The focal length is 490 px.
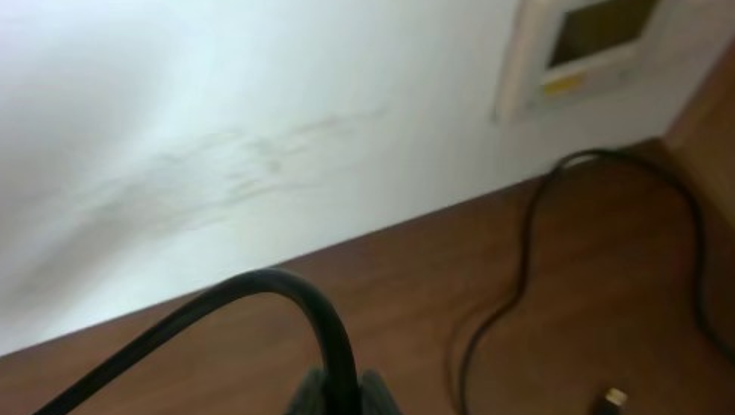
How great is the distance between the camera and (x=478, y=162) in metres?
0.484

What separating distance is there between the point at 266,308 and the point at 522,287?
0.836 feet

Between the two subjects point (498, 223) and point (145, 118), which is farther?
point (498, 223)

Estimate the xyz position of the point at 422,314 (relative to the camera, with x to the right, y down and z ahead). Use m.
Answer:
(0.053, 0.104, 0.480)

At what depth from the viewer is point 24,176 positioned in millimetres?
296

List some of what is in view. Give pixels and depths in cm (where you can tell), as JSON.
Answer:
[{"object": "black cable", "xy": [204, 305]}, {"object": "wall panel", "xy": [599, 31], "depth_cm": 35.3}, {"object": "yellow-tipped plug", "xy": [611, 397], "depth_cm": 43.4}]

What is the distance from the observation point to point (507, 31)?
34.5cm

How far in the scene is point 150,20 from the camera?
0.799 feet

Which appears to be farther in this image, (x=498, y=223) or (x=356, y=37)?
(x=498, y=223)

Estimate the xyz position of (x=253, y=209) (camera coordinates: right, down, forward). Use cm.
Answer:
(-9.8, 0.2, 41.5)

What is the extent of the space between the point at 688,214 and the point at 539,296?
0.192 meters

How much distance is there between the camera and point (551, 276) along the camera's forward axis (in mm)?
496

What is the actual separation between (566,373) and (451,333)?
10.6cm

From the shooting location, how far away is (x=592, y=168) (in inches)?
22.01

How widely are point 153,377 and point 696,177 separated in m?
0.603

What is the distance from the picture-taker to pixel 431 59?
341 millimetres

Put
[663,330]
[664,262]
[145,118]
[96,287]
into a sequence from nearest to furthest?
[145,118] < [96,287] < [663,330] < [664,262]

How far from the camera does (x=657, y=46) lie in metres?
0.402
